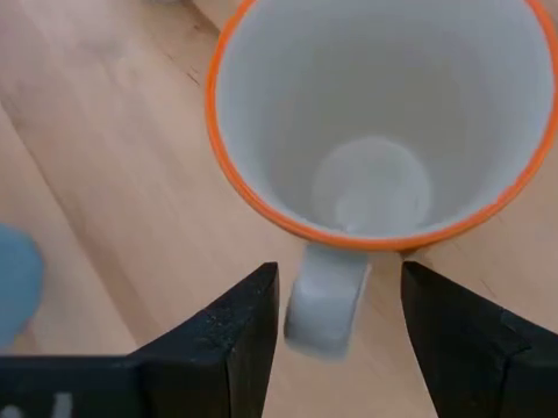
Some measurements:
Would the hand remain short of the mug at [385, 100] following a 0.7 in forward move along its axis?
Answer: Yes.
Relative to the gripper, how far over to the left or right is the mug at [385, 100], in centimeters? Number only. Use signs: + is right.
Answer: 1.6
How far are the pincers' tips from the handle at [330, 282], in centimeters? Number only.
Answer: 1.8
